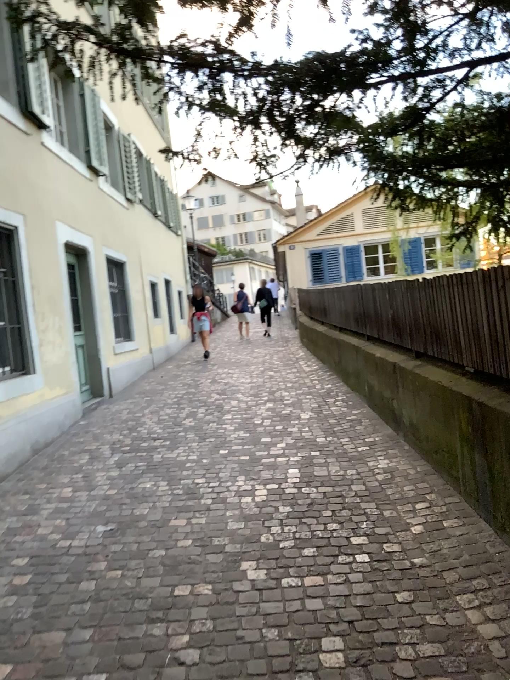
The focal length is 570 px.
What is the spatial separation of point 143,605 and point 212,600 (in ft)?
1.07

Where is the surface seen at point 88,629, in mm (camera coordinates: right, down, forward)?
(-731, 1306, 2486)

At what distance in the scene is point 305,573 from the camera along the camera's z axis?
2.82m

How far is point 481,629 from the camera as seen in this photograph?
7.52ft

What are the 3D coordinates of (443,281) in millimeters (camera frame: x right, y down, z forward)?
(1216, -327, 3621)

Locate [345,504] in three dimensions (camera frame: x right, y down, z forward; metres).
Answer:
(0.59, 1.10, 3.62)

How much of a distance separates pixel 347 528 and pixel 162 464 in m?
1.94

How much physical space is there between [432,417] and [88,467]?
111 inches

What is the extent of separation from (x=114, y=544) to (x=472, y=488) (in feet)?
6.95

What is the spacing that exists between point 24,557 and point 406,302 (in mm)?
3194

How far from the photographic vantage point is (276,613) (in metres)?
2.51

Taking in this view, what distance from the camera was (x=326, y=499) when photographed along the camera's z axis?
12.3 ft

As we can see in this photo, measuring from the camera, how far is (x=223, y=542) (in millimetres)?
3236

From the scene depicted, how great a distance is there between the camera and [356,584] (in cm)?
269

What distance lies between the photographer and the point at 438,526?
3184mm

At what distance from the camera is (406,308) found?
177 inches

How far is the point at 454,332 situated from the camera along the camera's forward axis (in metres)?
3.59
